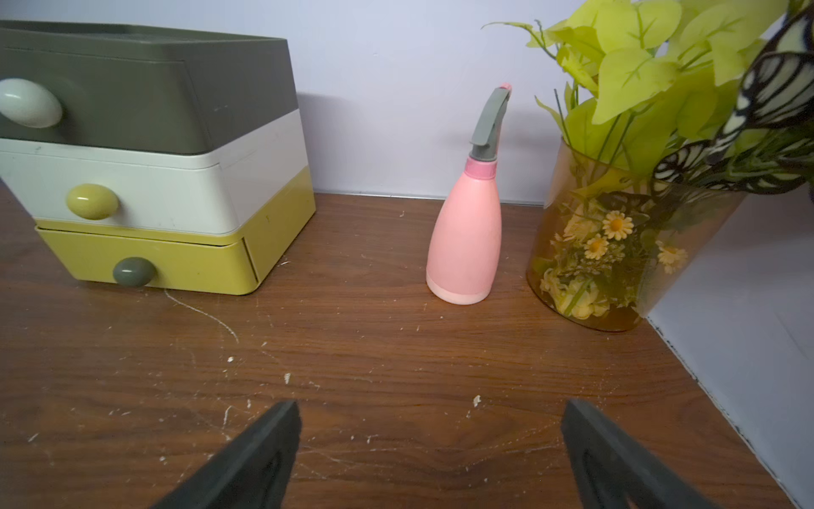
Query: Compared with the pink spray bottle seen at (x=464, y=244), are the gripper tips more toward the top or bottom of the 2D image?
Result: bottom
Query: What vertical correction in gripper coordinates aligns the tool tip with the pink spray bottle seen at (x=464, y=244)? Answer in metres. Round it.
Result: 0.03 metres down
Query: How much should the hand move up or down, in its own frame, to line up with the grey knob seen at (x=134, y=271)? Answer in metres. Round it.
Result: 0.05 metres down
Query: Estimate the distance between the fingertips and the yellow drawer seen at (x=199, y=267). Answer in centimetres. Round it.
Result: 31 centimetres
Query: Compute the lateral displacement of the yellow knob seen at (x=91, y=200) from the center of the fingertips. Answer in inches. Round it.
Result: 11 inches to the left
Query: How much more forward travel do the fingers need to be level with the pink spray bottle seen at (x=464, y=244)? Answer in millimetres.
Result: 206 millimetres
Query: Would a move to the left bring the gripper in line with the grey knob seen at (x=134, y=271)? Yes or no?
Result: yes
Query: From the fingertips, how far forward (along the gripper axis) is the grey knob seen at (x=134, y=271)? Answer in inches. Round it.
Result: 7 inches
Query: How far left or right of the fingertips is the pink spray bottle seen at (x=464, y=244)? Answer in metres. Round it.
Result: 0.04 metres to the right
